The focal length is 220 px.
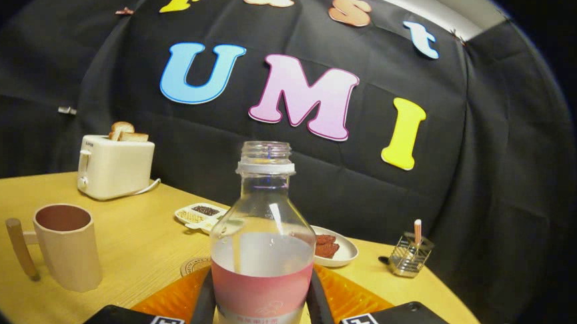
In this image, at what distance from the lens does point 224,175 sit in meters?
0.70

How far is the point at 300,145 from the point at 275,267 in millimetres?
631

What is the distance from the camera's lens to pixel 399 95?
0.73 meters

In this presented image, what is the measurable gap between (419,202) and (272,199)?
82.6 centimetres

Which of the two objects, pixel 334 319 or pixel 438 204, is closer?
pixel 334 319

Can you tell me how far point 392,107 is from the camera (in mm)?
724

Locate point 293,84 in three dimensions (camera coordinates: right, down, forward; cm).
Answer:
(2.1, -30.5, 70.6)

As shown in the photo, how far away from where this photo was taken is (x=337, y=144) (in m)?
0.71

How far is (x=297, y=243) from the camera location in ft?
0.33

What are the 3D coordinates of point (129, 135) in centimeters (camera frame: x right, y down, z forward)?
(-40.8, -9.0, 45.5)

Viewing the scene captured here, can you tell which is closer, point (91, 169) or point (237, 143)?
point (91, 169)

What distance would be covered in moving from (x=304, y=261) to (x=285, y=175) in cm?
5.1

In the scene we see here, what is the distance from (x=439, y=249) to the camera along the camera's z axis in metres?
0.63

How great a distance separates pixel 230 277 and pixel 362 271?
42.3cm

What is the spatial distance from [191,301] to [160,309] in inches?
0.69

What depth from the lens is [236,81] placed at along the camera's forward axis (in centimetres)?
70.3

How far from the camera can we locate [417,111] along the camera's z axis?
0.73m

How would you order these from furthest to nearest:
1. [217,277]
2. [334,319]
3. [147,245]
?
[147,245] > [217,277] > [334,319]

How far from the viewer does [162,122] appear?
69.9 cm

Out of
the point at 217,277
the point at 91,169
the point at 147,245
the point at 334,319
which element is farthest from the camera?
the point at 91,169

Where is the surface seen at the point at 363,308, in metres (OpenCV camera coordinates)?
(0.039, 0.078, 0.077)

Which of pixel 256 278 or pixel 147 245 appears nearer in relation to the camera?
pixel 256 278

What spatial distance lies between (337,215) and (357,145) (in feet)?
0.93
